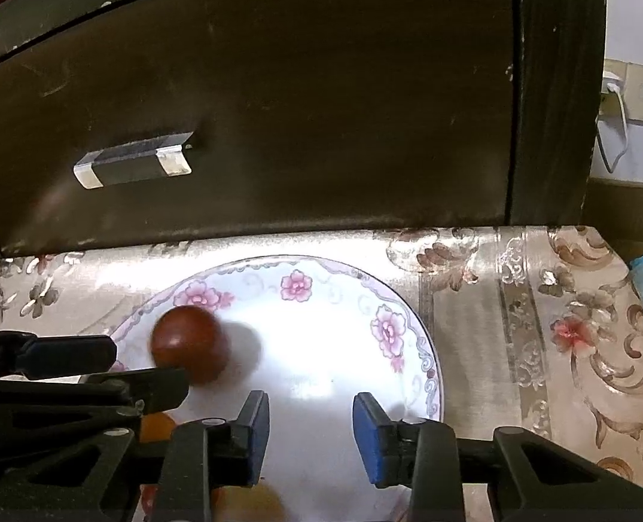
How far from the camera would you say the surface at (370,89) is in mm? Use a full sentence. -> Seen from the camera, the surface at (370,89) lies at a depth of 209 mm.
From this vantage point, how far off is the surface at (182,60) in mm? Use a full sentence. -> In this image, the depth of the surface at (182,60) is roughly 213 mm.
Now determine: the surface at (61,42) or the surface at (619,79), which is farther from the camera? Use a full sentence. -> Out of the surface at (61,42) and the surface at (619,79), the one further from the camera is the surface at (619,79).
Is the surface at (433,252) in excess of 200 mm from the lens? -> Yes
What depth does the camera see the surface at (531,234) at in mm? Use a full sentence. -> The camera is separated from the surface at (531,234) by 237 mm.
The surface at (531,234) is how far from the surface at (619,79) in mm? Use a full sentence. -> The surface at (619,79) and the surface at (531,234) sit about 442 mm from each other.
Q: distance between the surface at (370,89) and the surface at (433,252) in mm? Use a full sentence. -> The surface at (370,89) and the surface at (433,252) sit about 96 mm from each other.
Check whether the distance from the camera to the surface at (277,208) exceeds 400 mm. -> No
